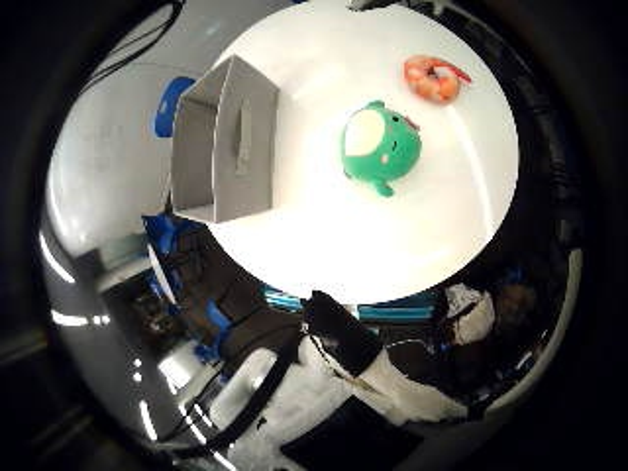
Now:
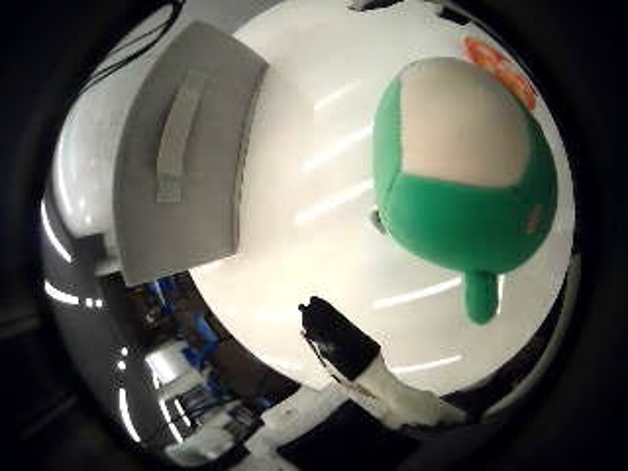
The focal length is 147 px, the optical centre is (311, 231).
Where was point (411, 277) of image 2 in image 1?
[367, 197]
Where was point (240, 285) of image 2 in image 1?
[273, 229]
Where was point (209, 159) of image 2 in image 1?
[258, 151]
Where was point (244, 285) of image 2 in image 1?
[276, 228]
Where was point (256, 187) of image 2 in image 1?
[284, 166]
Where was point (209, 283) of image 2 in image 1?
[242, 242]
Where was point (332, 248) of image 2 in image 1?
[329, 190]
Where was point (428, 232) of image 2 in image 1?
[354, 166]
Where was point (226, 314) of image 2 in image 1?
[258, 266]
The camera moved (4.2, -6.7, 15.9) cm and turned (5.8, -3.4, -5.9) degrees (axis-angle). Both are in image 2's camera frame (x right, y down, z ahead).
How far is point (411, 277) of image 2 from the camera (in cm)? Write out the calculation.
Match in image 1: (367, 197)
Lens distortion: too large to triangulate
Estimated depth ~ 11.0 cm
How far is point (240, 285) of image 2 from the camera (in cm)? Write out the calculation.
Match in image 1: (273, 229)
Lens distortion: too large to triangulate
Estimated depth ~ 22.6 cm
